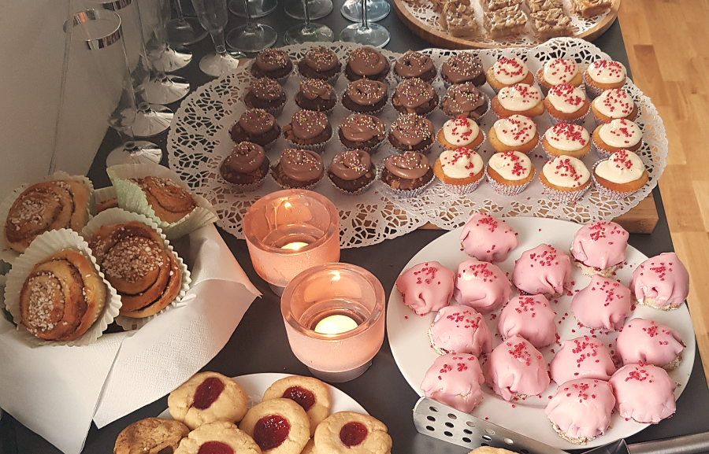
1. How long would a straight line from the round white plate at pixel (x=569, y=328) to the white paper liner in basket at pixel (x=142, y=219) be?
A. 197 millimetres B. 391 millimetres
B.
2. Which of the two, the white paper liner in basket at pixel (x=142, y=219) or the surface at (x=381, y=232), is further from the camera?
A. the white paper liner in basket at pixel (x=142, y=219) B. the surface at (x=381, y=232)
B.
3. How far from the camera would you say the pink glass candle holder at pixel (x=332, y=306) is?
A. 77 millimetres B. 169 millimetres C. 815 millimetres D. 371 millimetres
C.
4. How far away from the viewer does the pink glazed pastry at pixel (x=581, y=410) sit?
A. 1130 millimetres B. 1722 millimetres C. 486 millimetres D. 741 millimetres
D.
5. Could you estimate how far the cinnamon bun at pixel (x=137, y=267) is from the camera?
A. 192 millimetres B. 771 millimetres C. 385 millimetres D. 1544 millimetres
B.
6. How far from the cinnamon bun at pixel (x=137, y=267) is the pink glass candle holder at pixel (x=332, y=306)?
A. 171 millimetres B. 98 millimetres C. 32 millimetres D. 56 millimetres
A.
